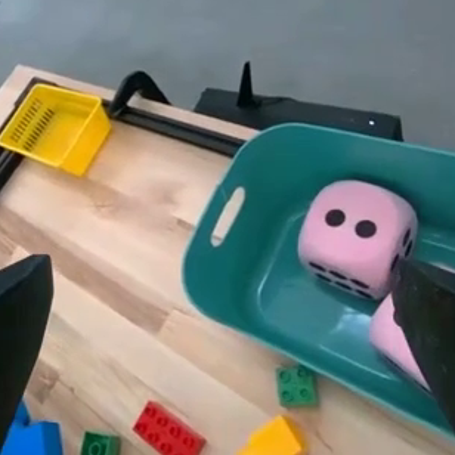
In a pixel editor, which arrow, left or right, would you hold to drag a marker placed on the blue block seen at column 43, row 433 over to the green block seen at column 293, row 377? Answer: right
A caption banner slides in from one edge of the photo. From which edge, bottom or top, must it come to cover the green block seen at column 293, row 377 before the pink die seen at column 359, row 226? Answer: bottom
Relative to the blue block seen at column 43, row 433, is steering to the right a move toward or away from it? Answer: away from
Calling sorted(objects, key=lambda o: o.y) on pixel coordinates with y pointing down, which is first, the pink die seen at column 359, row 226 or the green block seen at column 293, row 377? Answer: the pink die
